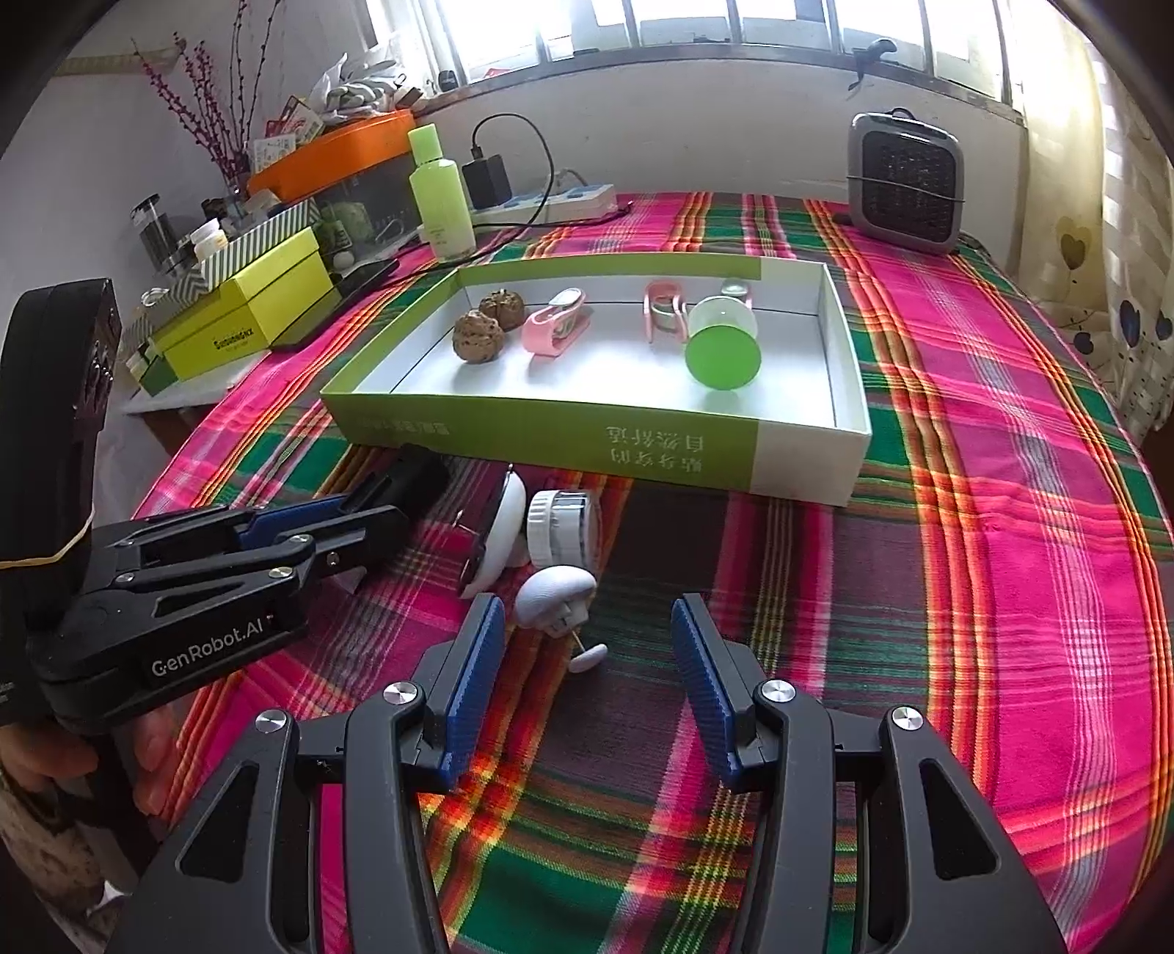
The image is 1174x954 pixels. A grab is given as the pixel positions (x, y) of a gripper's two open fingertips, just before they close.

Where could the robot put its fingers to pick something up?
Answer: [[660, 374], [786, 384]]

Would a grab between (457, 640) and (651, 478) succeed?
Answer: No

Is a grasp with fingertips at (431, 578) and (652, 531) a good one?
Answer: Yes

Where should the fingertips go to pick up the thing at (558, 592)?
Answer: [[440, 618], [640, 526]]

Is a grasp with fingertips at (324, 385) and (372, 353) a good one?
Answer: No

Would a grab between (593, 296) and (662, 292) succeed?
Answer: No

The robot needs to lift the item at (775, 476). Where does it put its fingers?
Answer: [[624, 337], [711, 339]]

